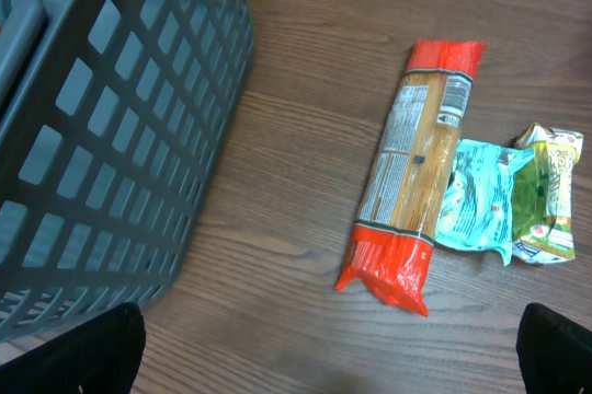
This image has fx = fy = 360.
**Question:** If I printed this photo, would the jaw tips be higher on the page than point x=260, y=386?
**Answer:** yes

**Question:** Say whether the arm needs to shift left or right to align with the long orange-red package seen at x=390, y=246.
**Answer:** right

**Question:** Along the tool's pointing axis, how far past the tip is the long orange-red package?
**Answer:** 0.206 m

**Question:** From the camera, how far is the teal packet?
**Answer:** 0.338 m

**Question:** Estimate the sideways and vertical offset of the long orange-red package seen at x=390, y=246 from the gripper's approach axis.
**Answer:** 0.061 m right and 0.114 m down

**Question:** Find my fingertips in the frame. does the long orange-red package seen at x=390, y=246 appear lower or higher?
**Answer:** higher

